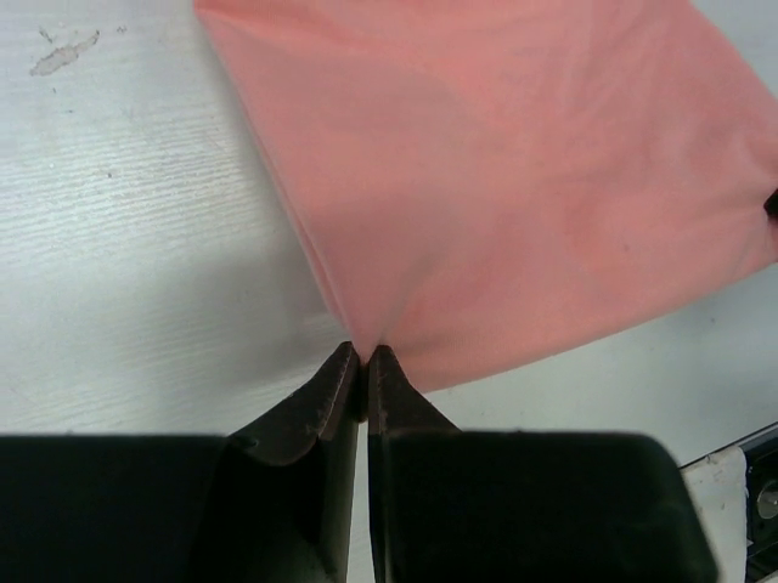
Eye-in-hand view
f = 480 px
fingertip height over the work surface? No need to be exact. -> 77 mm
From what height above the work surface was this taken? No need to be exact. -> 217 mm
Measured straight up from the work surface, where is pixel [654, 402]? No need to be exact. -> 0 mm
